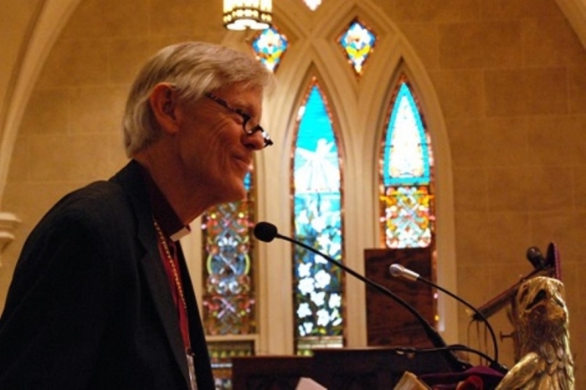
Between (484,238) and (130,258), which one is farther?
(484,238)

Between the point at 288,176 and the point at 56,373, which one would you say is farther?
the point at 288,176

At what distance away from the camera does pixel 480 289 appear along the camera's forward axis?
1361 centimetres

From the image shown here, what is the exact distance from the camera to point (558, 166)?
13.7 meters

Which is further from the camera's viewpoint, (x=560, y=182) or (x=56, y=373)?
(x=560, y=182)

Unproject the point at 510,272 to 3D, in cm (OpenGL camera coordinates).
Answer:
(158, -56, -1359)

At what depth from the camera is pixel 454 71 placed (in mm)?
13934

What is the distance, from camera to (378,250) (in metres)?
12.5

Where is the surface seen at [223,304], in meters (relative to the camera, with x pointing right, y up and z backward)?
(-0.53, -0.84, -14.34)

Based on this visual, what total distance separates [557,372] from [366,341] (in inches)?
389

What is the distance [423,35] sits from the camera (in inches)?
552

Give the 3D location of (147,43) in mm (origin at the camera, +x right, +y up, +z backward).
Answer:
(-1118, 1163, -14421)

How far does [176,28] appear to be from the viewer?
14381mm

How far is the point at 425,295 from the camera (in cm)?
1220

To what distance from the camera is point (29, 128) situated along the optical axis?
47.7 feet

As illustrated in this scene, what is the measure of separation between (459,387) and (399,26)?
34.1 feet

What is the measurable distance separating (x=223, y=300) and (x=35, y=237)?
453 inches

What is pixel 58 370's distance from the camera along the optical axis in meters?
2.75

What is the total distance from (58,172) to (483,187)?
3.28 metres

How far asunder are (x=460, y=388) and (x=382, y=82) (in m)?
10.5

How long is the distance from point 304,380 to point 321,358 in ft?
23.0
